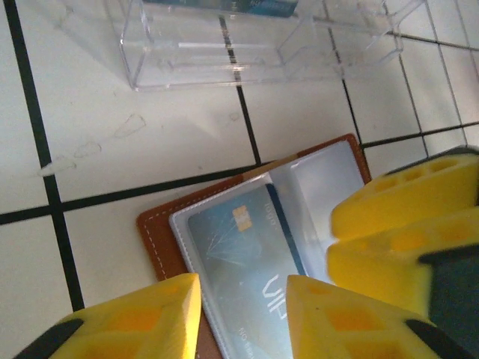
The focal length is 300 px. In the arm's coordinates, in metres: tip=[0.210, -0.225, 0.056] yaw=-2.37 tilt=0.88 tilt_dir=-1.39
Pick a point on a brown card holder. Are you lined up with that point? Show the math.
Brown card holder: at (159, 238)
Spot straight below the gripper: (182, 278)
Error right in the image ~ -0.013 m
Error up in the image ~ 0.017 m
Image right, in the arm's axes = (cos(yaw), sin(yaw)) = (cos(-2.37), sin(-2.37)) = (-0.717, -0.697)
Image up, in the arm's axes = (-sin(yaw), cos(yaw)) = (0.697, -0.717)
Move = error right * image right + error up * image up = -0.013 * (-0.717, -0.697) + 0.017 * (0.697, -0.717) = (0.021, -0.003) m
Goal = tip + move = (0.210, -0.225) + (0.021, -0.003) = (0.231, -0.228) m
Length of the move = sqrt(0.021**2 + (-0.003)**2) = 0.021 m
Lined up (within 0.02 m)? 0.021 >= 0.02, so no
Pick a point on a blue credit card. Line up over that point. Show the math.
Blue credit card: at (242, 237)
Spot straight below the gripper: (182, 278)
Error right in the image ~ 0.025 m
Error up in the image ~ 0.018 m
Image right, in the arm's axes = (cos(yaw), sin(yaw)) = (cos(-2.37), sin(-2.37)) = (-0.717, -0.697)
Image up, in the arm's axes = (-sin(yaw), cos(yaw)) = (0.697, -0.717)
Move = error right * image right + error up * image up = 0.025 * (-0.717, -0.697) + 0.018 * (0.697, -0.717) = (-0.005, -0.030) m
Goal = tip + move = (0.210, -0.225) + (-0.005, -0.030) = (0.205, -0.255) m
Length of the move = sqrt((-0.005)**2 + (-0.030)**2) = 0.030 m
Lined up before moving (within 0.02 m)? 0.030 >= 0.02, so no
